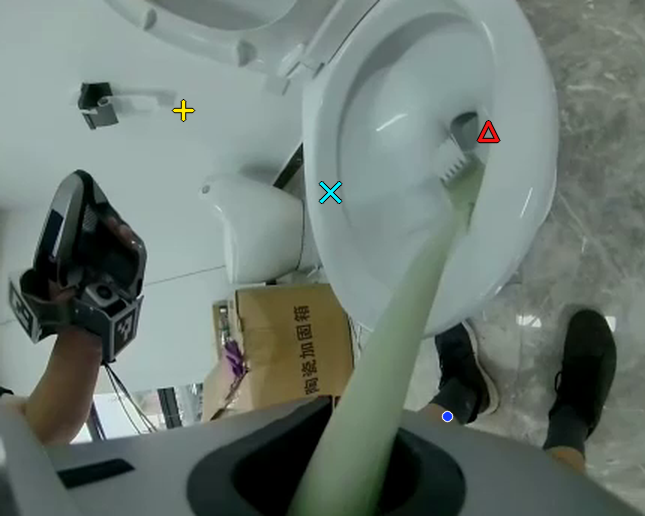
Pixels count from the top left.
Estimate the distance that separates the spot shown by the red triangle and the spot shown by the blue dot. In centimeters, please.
51.6cm
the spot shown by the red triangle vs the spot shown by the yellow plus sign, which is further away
the spot shown by the yellow plus sign
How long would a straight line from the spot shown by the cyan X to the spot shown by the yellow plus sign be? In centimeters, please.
97.0cm
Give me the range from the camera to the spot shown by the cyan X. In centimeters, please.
35.9cm
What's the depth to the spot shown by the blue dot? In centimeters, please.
33.4cm
